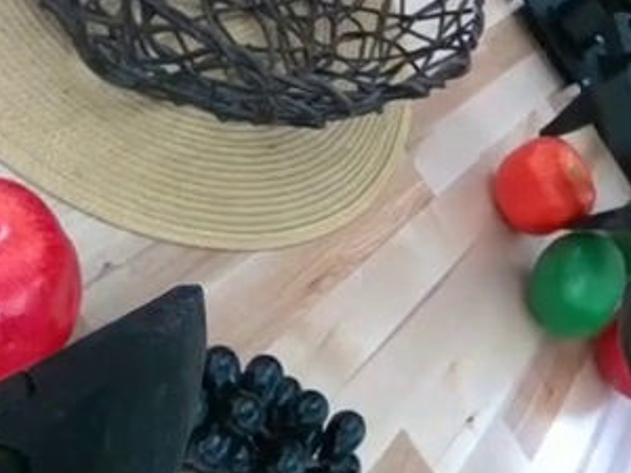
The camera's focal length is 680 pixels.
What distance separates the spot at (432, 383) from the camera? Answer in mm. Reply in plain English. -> The camera is separated from the spot at (432, 383) by 430 mm.
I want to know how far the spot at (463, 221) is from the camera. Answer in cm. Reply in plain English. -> Measured from the camera, the spot at (463, 221) is 50.7 cm away.
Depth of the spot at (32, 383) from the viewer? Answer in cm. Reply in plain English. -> The spot at (32, 383) lies at roughly 7.5 cm from the camera.
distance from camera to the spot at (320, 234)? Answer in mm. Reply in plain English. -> The spot at (320, 234) lies at roughly 412 mm from the camera.
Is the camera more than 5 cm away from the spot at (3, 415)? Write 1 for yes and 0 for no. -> 1
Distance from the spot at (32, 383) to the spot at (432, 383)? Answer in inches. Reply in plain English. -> The estimated distance from the spot at (32, 383) to the spot at (432, 383) is 14.9 in.
